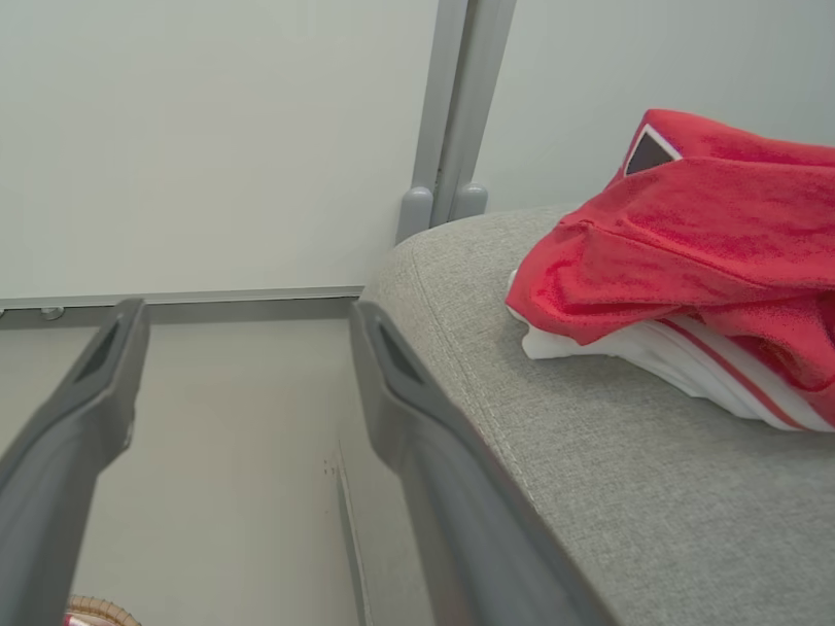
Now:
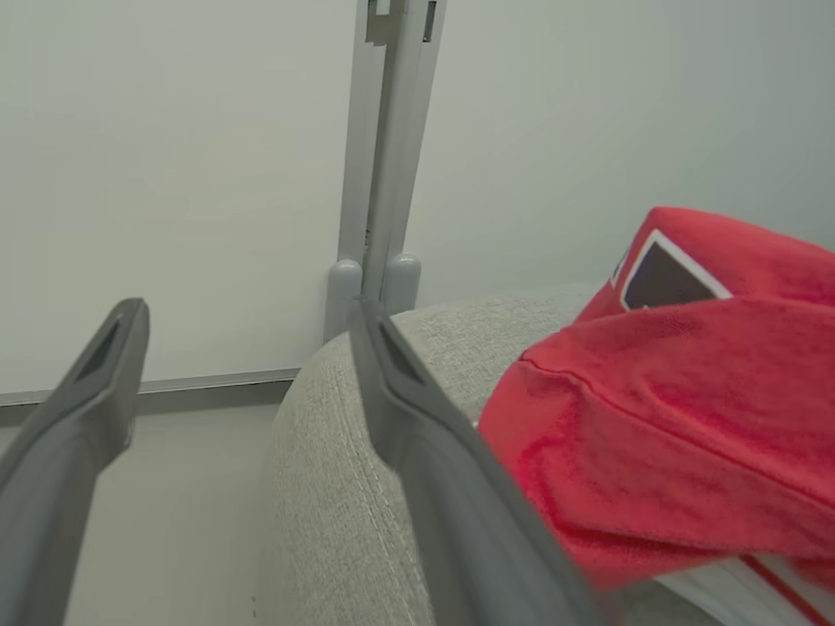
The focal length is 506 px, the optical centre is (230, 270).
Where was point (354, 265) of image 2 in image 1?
[426, 192]
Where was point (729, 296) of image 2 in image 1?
[680, 158]
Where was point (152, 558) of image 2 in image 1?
[242, 425]
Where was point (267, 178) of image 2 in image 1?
[353, 111]
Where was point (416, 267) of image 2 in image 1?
[483, 195]
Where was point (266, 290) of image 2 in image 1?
[345, 213]
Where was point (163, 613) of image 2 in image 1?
[252, 463]
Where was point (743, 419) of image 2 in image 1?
[679, 229]
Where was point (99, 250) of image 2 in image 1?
[205, 172]
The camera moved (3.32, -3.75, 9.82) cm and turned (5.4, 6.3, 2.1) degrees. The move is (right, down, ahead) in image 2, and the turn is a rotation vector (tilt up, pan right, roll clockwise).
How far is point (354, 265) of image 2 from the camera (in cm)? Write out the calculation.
In image 1: (426, 192)
Lens distortion: small
Without the rotation = (426, 192) rotated by (-5.4, -6.3, -2.1) degrees = (361, 236)
Parallax in y = 236 - 265 = -29 px
Pixels from centre = 236 - 270 = -34 px
Depth = (focal length · move down - pixels from centre · move ahead) / parallax = (506 · (-3.75) - (-34) · 9.82) / (-29) = (-1897.5 - (-333.88)) / (-29) = -1563.62 / (-29) = 53.9 cm
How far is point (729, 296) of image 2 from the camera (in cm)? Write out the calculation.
In image 1: (680, 158)
Lens distortion: too large to triangulate
Estimated depth ≈ 12.0 cm
